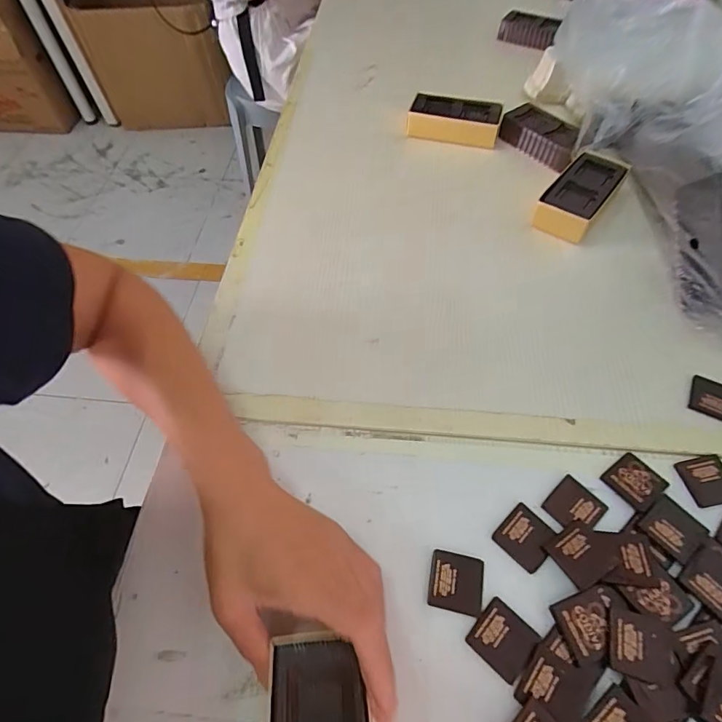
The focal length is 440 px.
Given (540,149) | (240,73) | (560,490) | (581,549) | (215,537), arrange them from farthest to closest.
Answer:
(240,73), (540,149), (560,490), (581,549), (215,537)

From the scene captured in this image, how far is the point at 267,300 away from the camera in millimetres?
438

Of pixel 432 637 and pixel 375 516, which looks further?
pixel 375 516

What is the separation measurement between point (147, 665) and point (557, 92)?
75.5 centimetres

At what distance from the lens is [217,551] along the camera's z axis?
0.838 feet

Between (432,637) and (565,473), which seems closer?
(432,637)

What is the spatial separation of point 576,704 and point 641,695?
0.038 meters

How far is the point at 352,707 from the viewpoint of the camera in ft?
0.784

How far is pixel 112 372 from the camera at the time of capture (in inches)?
13.15

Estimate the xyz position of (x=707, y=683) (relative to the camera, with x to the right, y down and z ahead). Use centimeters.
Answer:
(19.7, 18.4, 25.2)

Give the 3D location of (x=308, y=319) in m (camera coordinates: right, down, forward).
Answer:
(-0.051, -0.041, 0.431)

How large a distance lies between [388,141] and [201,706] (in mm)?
619

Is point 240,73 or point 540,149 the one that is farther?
point 240,73

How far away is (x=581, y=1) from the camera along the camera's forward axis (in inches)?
19.12

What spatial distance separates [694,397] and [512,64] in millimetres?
690

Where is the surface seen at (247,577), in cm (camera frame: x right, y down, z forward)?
(-6.3, 12.1, 24.7)

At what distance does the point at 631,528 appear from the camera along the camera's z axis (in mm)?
307

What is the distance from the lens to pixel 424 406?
1.204 ft

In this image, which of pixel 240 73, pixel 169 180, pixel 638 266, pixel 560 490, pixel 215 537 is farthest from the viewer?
pixel 169 180

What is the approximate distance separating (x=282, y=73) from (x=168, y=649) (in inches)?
49.19

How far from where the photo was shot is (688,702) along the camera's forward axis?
0.829ft

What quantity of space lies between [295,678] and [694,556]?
0.875ft

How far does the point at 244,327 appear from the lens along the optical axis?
0.422 metres
